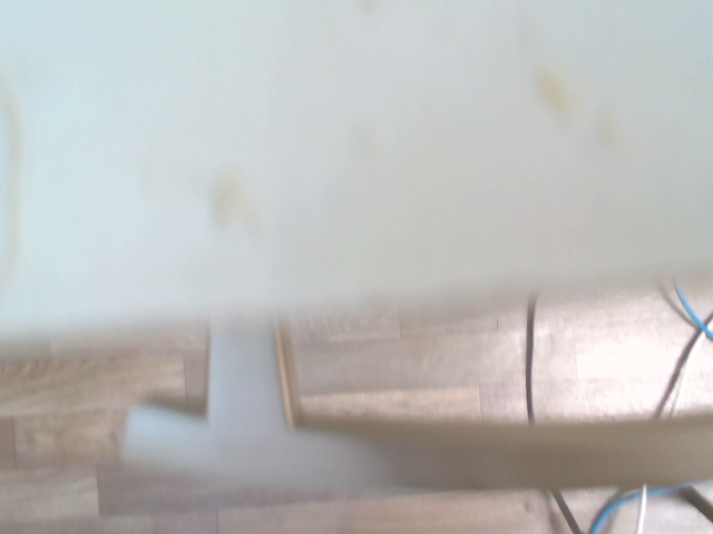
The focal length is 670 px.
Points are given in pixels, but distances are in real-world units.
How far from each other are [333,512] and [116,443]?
0.28 meters

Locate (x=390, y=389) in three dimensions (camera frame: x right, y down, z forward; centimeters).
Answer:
(4.0, 16.0, 84.0)

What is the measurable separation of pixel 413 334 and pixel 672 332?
0.32 meters

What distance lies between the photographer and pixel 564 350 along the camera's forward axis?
2.752 feet

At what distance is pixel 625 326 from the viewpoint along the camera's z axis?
838mm

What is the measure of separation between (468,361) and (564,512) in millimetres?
214

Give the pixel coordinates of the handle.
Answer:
(468, 439)

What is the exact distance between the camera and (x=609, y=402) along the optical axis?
83.7 centimetres

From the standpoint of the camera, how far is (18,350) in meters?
0.85

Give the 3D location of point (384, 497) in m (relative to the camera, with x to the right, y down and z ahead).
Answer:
(0.033, 0.293, 0.838)

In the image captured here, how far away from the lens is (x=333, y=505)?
33.08 inches

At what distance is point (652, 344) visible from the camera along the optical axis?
0.84 metres

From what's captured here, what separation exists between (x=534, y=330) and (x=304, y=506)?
0.36 metres

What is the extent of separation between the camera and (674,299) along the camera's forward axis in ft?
2.75

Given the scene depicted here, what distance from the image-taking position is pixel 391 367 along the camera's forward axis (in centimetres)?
84.0
